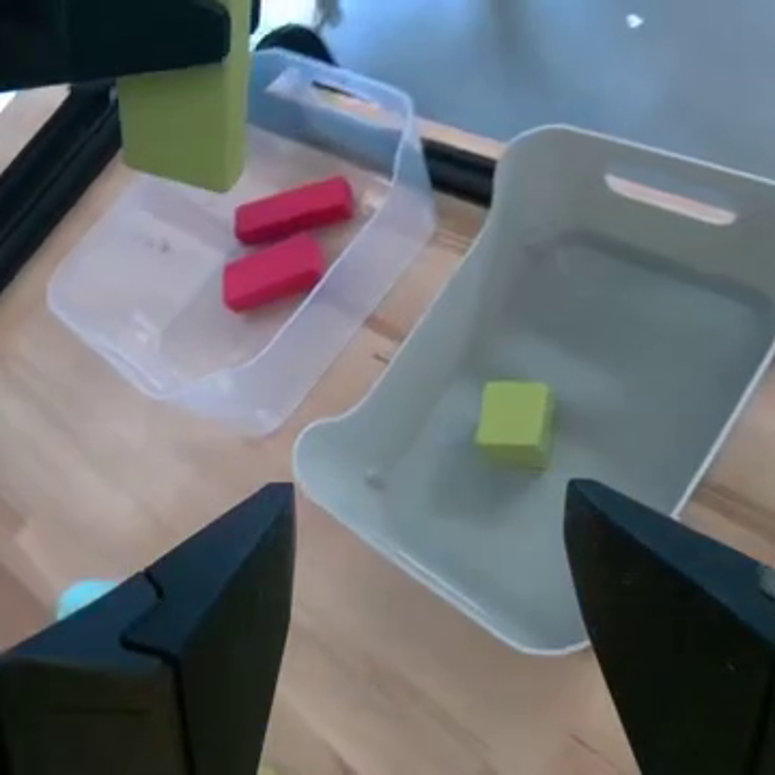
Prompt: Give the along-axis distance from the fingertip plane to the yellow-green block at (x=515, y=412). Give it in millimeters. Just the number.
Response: 198

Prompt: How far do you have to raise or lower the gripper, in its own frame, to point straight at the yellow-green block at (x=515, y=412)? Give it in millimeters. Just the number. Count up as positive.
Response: -65

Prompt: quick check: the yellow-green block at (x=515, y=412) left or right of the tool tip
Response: right

